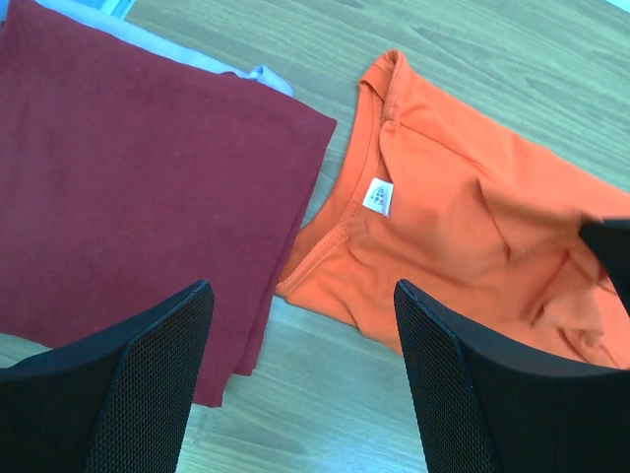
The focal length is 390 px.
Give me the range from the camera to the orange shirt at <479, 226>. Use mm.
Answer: About 317 mm.
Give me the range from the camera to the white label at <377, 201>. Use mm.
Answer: About 318 mm.
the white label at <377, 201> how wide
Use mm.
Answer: It measures about 19 mm.
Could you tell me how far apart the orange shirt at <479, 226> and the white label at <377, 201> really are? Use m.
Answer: Close to 0.087 m.
